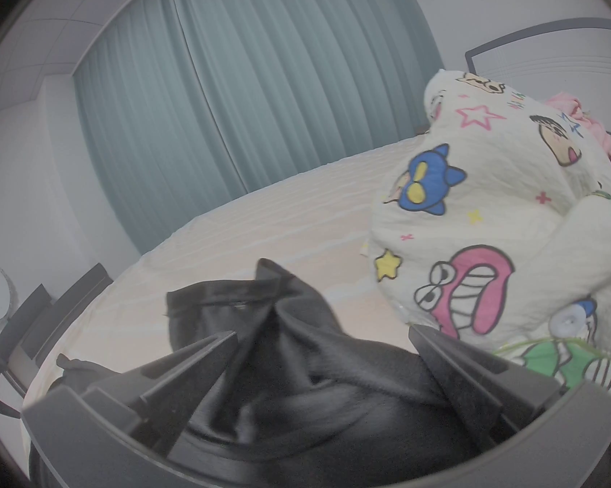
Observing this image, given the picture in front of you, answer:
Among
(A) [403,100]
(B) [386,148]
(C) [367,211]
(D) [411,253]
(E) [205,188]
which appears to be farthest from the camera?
(E) [205,188]

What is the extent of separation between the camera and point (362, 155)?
795 millimetres

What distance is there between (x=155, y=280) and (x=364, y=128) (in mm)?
1364

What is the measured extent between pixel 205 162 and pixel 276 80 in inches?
31.14

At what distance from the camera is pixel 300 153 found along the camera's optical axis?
4.030ft

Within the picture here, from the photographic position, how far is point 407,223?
0.099m

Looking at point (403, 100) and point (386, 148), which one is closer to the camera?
point (386, 148)

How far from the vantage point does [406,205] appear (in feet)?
0.331

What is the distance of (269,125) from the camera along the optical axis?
114.8cm

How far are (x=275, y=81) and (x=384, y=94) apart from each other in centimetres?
74.2

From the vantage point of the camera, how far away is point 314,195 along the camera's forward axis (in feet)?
1.396

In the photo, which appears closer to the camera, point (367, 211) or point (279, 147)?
point (367, 211)

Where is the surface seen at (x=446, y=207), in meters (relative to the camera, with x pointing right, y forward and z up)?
(0.073, 0.081, 0.019)

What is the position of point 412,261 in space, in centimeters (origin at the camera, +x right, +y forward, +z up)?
(5.6, 8.9, -0.9)

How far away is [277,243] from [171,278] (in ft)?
0.743

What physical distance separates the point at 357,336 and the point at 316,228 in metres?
0.176

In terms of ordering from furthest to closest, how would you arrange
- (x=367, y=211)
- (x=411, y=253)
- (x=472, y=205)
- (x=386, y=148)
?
(x=386, y=148), (x=367, y=211), (x=411, y=253), (x=472, y=205)

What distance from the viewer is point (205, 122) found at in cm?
114.1

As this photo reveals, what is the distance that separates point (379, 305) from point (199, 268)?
29.5 cm

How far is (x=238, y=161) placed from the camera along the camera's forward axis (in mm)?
1280

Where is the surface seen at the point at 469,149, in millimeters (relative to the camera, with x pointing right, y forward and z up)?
(81, 67, 47)

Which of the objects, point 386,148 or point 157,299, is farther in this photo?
point 386,148

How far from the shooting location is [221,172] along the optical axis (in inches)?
52.01
